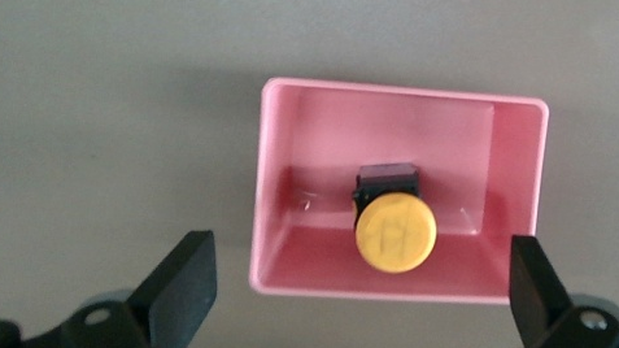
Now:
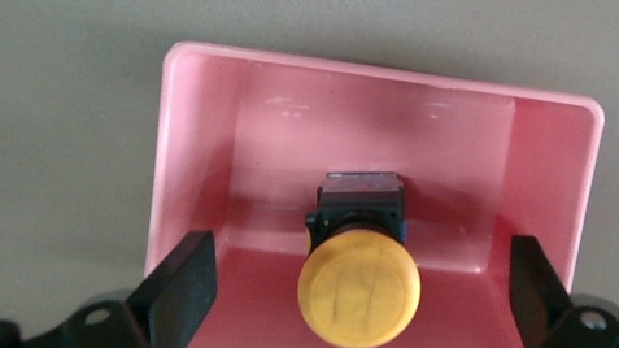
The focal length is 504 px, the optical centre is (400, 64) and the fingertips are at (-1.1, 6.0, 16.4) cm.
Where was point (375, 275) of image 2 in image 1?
[406, 220]
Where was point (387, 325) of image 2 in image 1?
[416, 253]
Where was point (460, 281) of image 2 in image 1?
[461, 239]
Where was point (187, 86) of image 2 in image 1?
[275, 108]
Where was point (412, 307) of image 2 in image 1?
[431, 239]
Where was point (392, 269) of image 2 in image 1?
[417, 216]
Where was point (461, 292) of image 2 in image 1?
[463, 246]
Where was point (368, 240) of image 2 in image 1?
[400, 198]
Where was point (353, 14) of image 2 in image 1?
[373, 50]
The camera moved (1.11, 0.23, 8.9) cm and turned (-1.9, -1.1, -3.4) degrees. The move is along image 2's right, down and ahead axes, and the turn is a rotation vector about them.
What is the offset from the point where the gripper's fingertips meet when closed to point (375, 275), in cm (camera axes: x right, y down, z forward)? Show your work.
Same point in image 1: (406, 220)
Lens distortion: small
Without the rotation = (406, 220) rotated by (1.9, 1.1, 3.4) degrees = (407, 202)
Parallax in y = 202 - 275 = -73 px
Pixels from centre = 202 - 64 = 138 px
Depth = (focal length · move down - pixels from centre · move ahead) / parallax = (504 · 0.23 - 138 · 8.9) / (-73) = (115.92 - 1228.2) / (-73) = -1112.28 / (-73) = 15.2 cm
Right of the camera = (x - centre x) · depth / focal length = (375 - 400) · 15.2 / 504 = -0.8 cm
Down from the camera = (y - centre y) · depth / focal length = (275 - 64) · 15.2 / 504 = 6.4 cm
From the fingertips = (right, down, depth) - fingertips = (-0.8, 6.4, 15.2) - (-1.1, 6.0, 16.4) = (0.3, 0.4, -1.2) cm
Between the fingers? yes
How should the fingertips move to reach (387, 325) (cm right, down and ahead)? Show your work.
Same point in image 1: (416, 253)
Lens distortion: small
Without the rotation = (416, 253) rotated by (1.9, 1.1, 3.4) degrees = (415, 235)
Parallax in y = 235 - 325 = -90 px
Pixels from centre = 235 - 64 = 171 px
Depth = (focal length · move down - pixels from centre · move ahead) / parallax = (504 · 0.23 - 171 · 8.9) / (-90) = (115.92 - 1521.9) / (-90) = -1405.98 / (-90) = 15.6 cm
Right of the camera = (x - centre x) · depth / focal length = (387 - 400) · 15.6 / 504 = -0.4 cm
Down from the camera = (y - centre y) · depth / focal length = (325 - 64) · 15.6 / 504 = 8.1 cm
From the fingertips = (right, down, depth) - fingertips = (-0.4, 8.1, 15.6) - (-1.1, 6.0, 16.4) = (0.7, 2.1, -0.8) cm
Between the fingers? no
